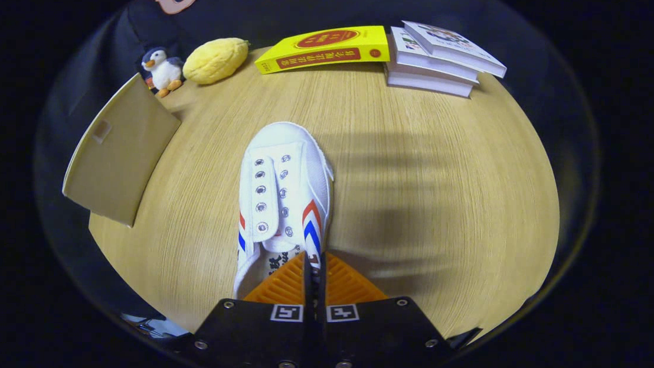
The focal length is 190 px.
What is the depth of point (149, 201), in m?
0.243
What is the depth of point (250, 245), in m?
0.132
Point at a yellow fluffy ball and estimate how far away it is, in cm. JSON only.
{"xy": [218, 57], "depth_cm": 32.0}
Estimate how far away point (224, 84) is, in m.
0.382
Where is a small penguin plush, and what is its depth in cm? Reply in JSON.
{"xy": [168, 70], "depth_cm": 40.6}
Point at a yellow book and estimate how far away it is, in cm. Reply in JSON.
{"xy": [349, 44], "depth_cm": 25.8}
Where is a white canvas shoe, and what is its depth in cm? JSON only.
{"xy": [286, 171], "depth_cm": 15.9}
